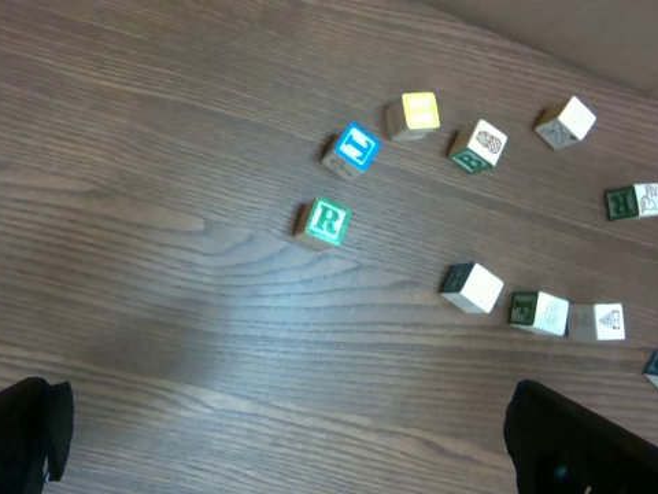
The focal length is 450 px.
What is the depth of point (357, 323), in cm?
36.2
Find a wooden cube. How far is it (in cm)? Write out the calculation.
Position in the image: (565, 122)
Opposite edges: (550, 108), (582, 140)
Size in pixels = √((582 - 550)² + (140 - 108)²) = 45 px
Physical size ≈ 4.1 cm
Depth = focal length · physical size / size in pixels = 450 · 4.1 / 45 = 41.0 cm
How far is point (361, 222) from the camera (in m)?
0.373
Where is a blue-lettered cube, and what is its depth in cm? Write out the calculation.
Position in the image: (352, 153)
Opposite edges: (338, 172), (368, 132)
Size in pixels = √((368 - 338)² + (172 - 132)²) = 50 px
Physical size ≈ 3.9 cm
Depth = focal length · physical size / size in pixels = 450 · 3.9 / 50 = 35.1 cm
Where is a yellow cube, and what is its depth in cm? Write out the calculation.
Position in the image: (413, 111)
Opposite edges: (387, 119), (438, 112)
Size in pixels = √((438 - 387)² + (119 - 112)²) = 51 px
Physical size ≈ 4.0 cm
Depth = focal length · physical size / size in pixels = 450 · 4.0 / 51 = 35.3 cm
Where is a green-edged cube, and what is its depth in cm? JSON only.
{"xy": [325, 218], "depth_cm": 33.3}
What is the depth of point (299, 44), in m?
0.381
